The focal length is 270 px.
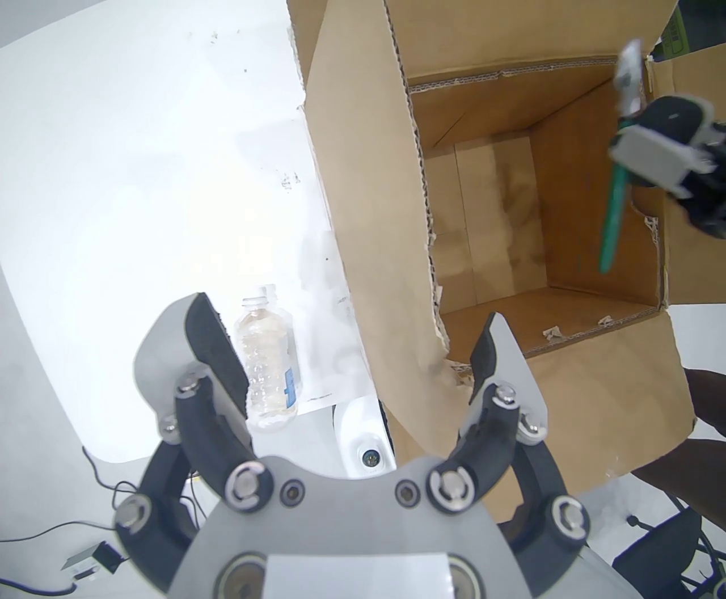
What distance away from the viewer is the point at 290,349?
38.1 centimetres

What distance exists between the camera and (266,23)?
31.4cm

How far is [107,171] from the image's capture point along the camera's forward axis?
0.322 meters

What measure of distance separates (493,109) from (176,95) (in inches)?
14.70

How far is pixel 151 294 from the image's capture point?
1.148 feet

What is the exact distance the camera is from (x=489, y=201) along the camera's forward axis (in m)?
0.371

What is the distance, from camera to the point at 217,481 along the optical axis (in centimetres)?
6.2

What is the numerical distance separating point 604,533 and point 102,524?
2.510m

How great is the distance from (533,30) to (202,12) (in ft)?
1.248

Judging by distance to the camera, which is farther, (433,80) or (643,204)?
(643,204)

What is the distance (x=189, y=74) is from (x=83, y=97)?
141mm

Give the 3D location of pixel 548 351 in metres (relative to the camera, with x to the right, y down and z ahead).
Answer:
(0.157, 0.039, 0.212)

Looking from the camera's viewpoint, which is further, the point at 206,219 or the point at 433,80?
the point at 206,219

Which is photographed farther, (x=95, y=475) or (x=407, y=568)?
(x=95, y=475)

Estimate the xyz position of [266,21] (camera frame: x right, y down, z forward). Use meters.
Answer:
(-0.108, -0.352, 0.314)

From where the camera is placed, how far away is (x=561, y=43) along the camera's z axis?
191 mm

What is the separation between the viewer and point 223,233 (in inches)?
13.72

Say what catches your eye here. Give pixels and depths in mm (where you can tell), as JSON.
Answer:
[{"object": "clear plastic bottle", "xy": [266, 363]}, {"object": "bare box floor", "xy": [488, 220], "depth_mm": 376}]
